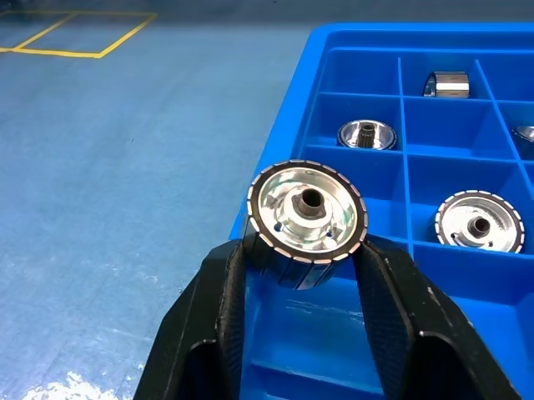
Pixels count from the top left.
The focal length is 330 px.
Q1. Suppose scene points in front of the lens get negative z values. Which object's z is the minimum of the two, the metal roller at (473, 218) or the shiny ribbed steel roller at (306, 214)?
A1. The metal roller

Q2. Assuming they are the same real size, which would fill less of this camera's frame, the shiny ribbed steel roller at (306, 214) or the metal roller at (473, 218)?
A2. The metal roller

